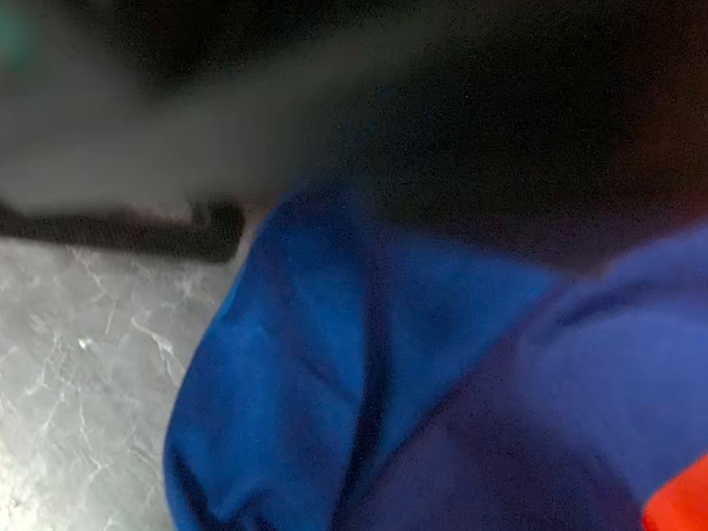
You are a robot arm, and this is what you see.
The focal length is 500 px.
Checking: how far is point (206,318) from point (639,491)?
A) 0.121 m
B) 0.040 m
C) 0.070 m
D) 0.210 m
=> A) 0.121 m
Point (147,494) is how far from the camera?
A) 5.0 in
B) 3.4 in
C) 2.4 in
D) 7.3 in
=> A) 5.0 in
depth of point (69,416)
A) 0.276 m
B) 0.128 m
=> B) 0.128 m
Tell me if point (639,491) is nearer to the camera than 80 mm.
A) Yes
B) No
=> B) No
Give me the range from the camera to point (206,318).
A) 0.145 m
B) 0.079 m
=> A) 0.145 m
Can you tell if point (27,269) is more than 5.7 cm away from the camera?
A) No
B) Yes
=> B) Yes
